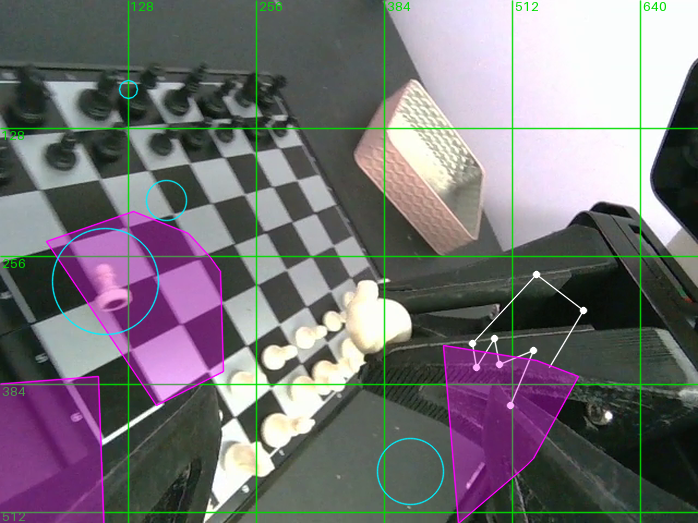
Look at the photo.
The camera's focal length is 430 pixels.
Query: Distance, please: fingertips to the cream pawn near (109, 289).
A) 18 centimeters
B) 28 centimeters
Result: A
